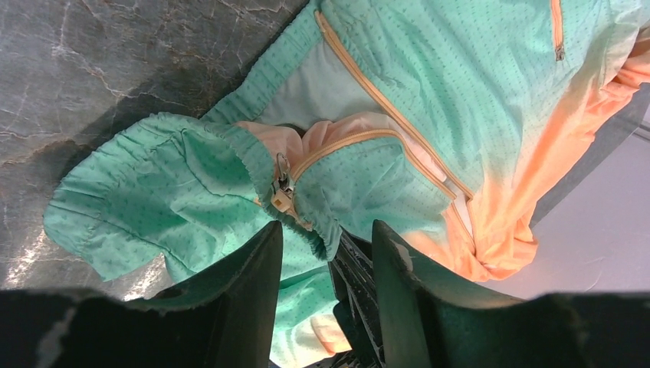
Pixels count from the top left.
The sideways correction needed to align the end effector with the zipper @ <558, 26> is 22 centimetres to the right.
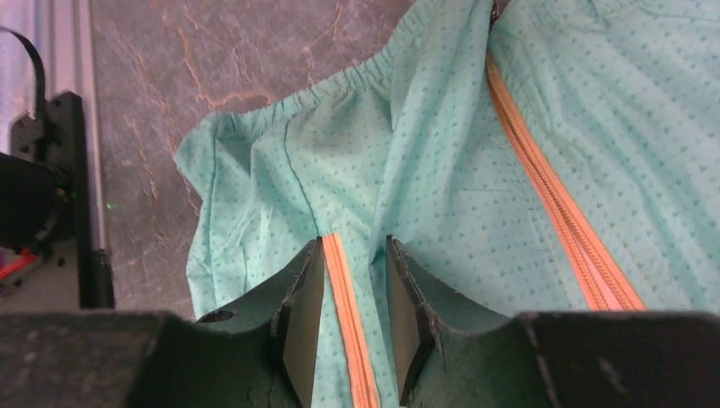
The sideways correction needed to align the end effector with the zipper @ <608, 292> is 10 centimetres to the right.
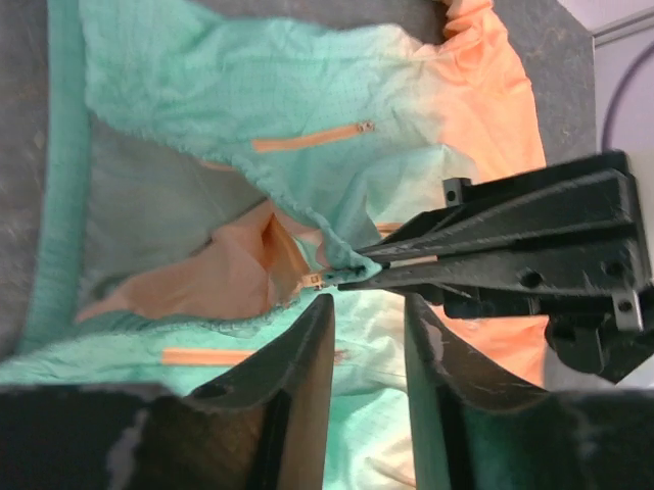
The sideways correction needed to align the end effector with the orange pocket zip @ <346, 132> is 2 centimetres to the left.
